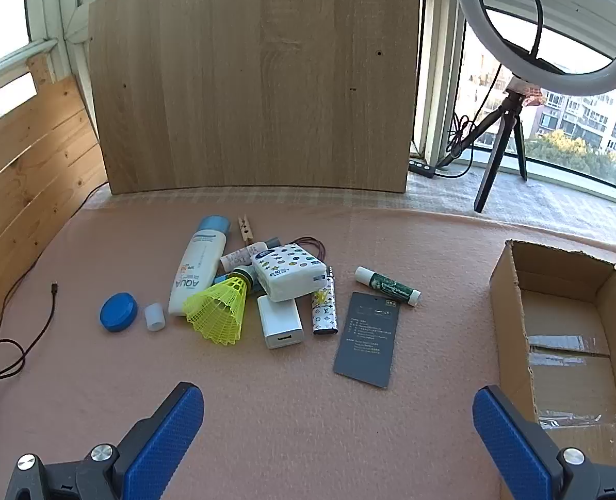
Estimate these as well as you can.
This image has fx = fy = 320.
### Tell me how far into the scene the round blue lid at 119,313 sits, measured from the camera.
310 mm.

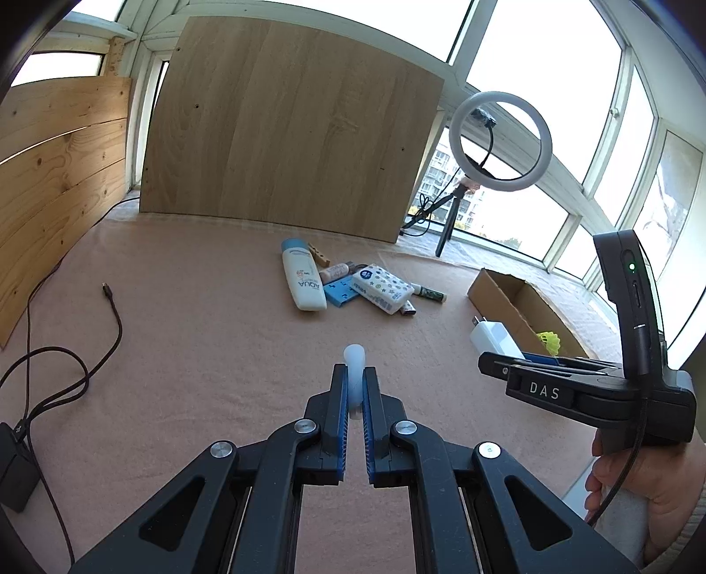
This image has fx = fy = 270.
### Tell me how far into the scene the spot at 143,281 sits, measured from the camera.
262 mm.

